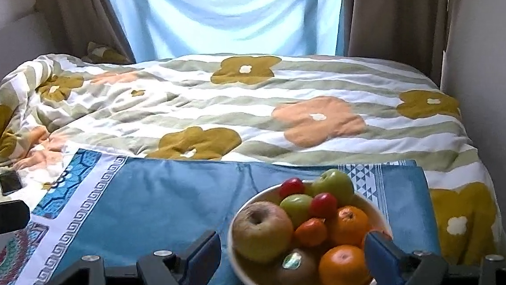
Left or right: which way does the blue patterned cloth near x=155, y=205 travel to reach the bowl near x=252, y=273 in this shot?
right
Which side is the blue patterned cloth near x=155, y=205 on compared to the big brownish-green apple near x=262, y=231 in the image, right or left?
left
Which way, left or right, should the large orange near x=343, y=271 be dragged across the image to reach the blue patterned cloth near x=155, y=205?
left
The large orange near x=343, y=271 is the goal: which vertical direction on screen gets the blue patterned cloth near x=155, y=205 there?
down
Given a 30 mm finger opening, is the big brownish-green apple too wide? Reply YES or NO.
YES
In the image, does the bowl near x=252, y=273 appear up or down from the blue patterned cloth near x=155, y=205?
down
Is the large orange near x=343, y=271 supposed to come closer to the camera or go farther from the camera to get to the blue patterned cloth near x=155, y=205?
farther
